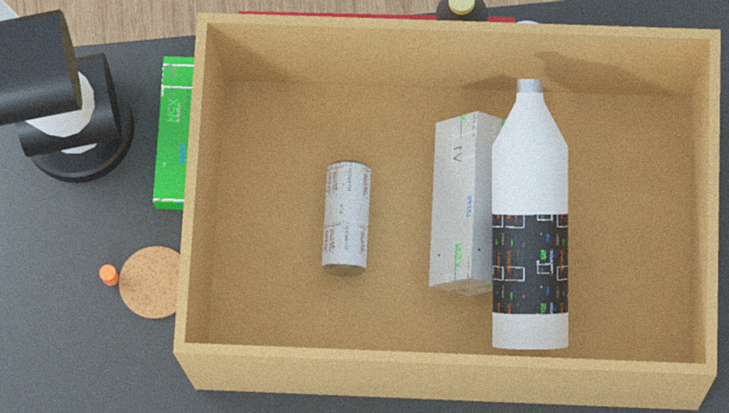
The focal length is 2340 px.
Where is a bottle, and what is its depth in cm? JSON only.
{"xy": [529, 227], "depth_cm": 268.5}
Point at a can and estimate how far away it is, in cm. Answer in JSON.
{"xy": [346, 218], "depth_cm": 280.0}
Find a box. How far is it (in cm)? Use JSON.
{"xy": [463, 204], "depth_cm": 276.6}
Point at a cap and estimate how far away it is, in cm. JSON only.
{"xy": [109, 274], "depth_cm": 282.3}
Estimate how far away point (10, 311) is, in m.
2.85
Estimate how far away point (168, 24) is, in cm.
372.0
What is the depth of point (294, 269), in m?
2.84
